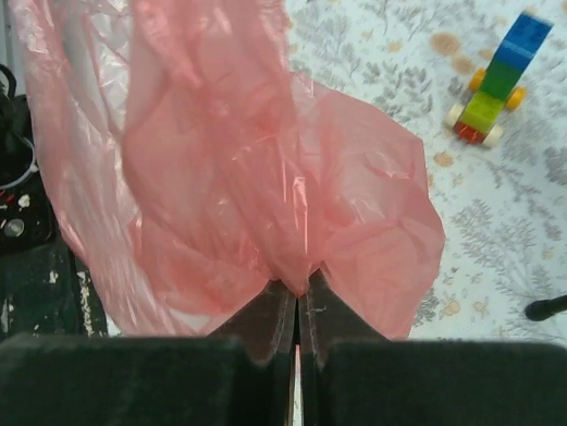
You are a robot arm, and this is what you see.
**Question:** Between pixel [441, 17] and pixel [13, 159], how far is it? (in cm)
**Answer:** 54.1

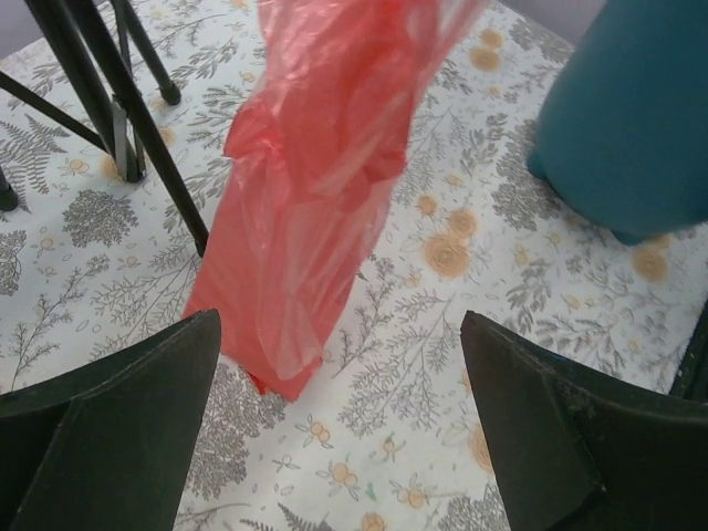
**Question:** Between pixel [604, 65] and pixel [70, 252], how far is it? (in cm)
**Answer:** 46.7

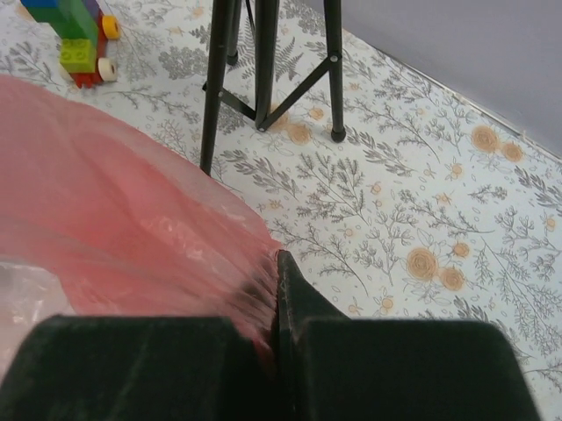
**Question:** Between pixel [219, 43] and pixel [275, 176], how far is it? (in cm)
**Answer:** 20.9

